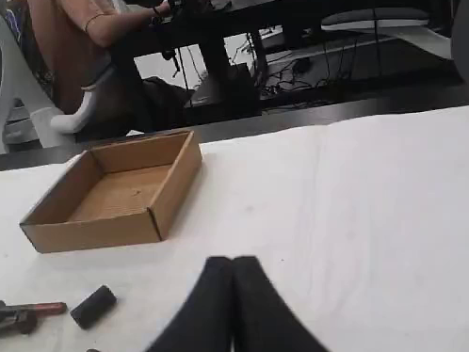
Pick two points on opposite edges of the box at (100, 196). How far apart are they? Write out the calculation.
Actual span ≈ 16.5 cm
Edges: (35, 206), (190, 183)
Span in pixels = √((190 − 35)² + (206 − 183)²) = 157 px
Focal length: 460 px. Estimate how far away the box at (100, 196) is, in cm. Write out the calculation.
Depth = focal length × actual span / span in pixels = 460 × 16.5 / 157 = 48.3 cm
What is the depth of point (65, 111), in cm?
157.5
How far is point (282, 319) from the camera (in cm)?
8.6
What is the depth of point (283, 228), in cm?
39.9
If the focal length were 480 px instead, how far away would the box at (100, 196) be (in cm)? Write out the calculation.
Depth = focal length × actual span / span in pixels = 480 × 16.5 / 157 = 50.4 cm
